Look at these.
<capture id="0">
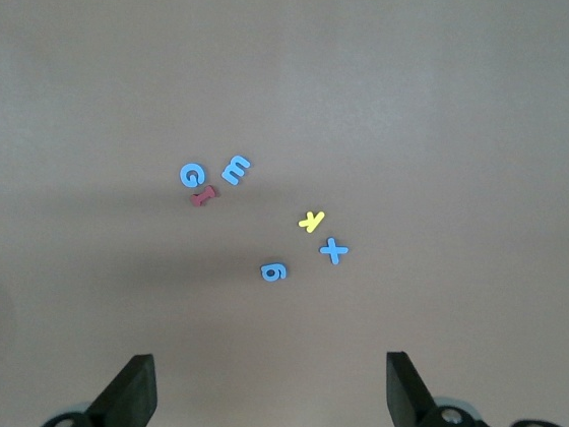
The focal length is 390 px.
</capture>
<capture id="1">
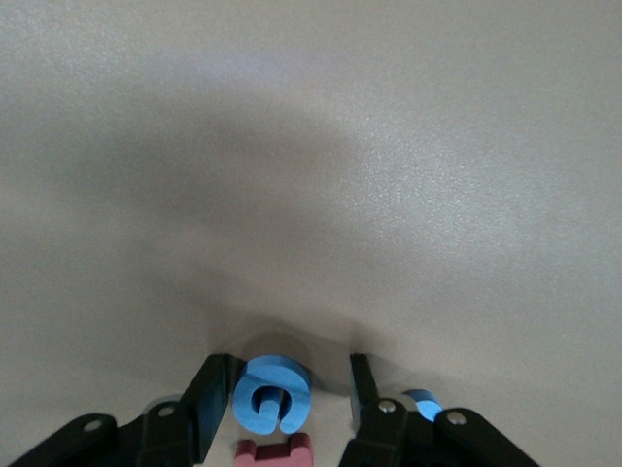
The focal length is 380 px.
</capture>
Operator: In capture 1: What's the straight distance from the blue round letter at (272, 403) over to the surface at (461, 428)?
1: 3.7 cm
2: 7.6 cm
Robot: 2
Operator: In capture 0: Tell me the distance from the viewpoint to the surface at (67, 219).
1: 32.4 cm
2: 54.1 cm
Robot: 2
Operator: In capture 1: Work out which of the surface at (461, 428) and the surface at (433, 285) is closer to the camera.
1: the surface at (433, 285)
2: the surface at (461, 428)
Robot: 2
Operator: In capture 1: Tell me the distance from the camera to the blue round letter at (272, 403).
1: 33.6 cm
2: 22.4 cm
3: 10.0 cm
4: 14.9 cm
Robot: 4
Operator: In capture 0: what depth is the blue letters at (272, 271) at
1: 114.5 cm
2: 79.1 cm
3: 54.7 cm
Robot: 3
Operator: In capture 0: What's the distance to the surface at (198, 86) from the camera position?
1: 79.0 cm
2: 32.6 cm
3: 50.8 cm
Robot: 3
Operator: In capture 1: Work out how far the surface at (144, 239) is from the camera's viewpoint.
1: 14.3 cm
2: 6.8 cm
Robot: 1
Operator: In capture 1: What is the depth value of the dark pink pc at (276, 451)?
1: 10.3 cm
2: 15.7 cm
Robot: 2
